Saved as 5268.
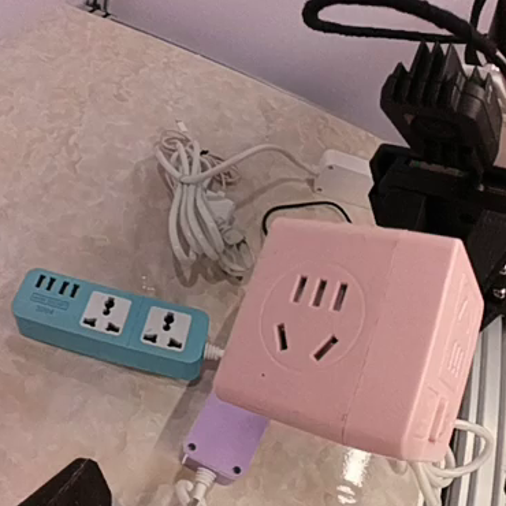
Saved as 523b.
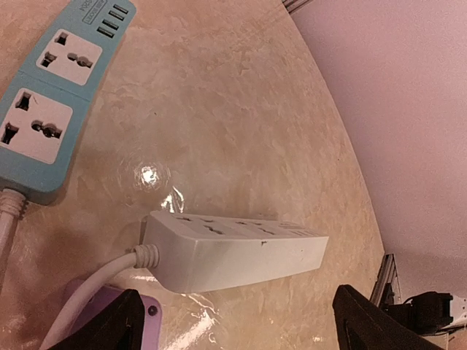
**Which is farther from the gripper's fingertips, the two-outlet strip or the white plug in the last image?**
The two-outlet strip.

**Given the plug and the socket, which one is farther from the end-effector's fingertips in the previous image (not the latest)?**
The socket.

